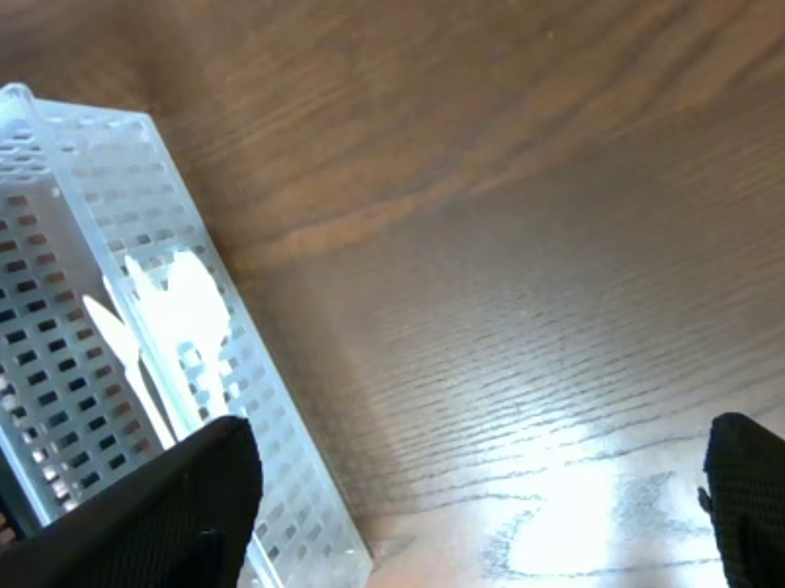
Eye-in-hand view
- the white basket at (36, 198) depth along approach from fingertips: 30 cm.
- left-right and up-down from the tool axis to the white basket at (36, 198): Left: 28 cm / down: 8 cm.
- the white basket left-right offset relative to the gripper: Left: 28 cm.
